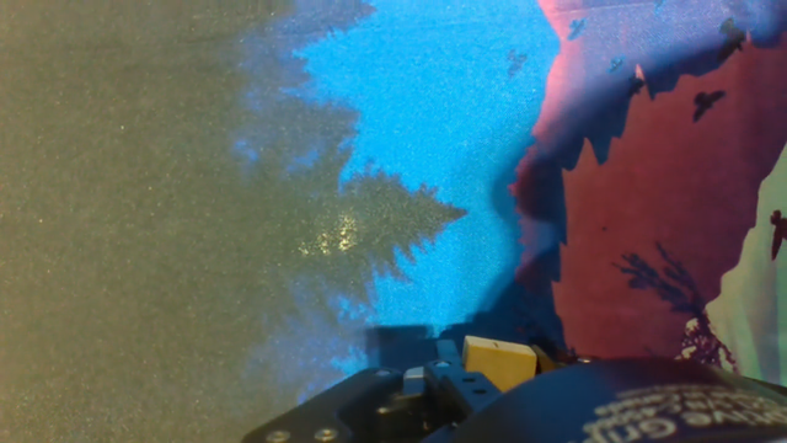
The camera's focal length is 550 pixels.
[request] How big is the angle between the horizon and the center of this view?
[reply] Approximately 88 degrees
